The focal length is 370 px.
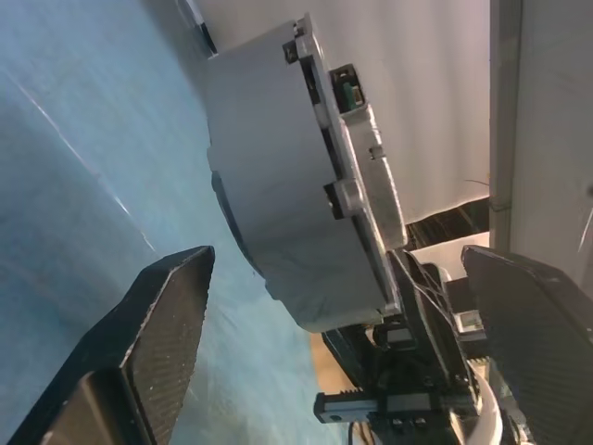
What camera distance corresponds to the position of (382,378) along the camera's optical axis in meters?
0.161

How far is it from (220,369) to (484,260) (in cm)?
19.7

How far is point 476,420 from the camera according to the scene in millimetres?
162

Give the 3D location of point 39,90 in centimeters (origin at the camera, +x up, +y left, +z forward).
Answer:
(6.5, 12.3, 17.1)

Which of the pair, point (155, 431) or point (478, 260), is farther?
point (478, 260)

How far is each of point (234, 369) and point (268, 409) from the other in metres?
0.061

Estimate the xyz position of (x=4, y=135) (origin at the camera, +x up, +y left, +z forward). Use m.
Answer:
(0.035, 0.115, 0.140)

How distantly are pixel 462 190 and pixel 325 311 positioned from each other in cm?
79.7

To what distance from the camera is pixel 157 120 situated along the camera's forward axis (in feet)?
0.988

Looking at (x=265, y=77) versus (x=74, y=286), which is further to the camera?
(x=74, y=286)

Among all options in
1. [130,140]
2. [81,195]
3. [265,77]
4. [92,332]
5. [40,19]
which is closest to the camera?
[92,332]

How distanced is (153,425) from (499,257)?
0.084 meters

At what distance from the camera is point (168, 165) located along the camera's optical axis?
28.7cm

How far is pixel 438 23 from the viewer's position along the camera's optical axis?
607mm

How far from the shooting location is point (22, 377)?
0.113 metres

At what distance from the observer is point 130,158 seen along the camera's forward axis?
231 millimetres

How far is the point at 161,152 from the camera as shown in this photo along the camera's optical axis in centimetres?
28.2

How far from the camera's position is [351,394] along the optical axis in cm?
18.4

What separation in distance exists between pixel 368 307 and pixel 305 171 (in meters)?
0.041

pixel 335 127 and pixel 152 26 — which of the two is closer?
pixel 335 127

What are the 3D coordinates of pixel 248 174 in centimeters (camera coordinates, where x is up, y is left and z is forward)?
(1.2, 1.2, 8.7)

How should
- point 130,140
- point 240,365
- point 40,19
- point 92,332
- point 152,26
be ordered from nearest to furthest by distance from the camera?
point 92,332
point 40,19
point 130,140
point 240,365
point 152,26

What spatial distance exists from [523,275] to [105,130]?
0.735 feet
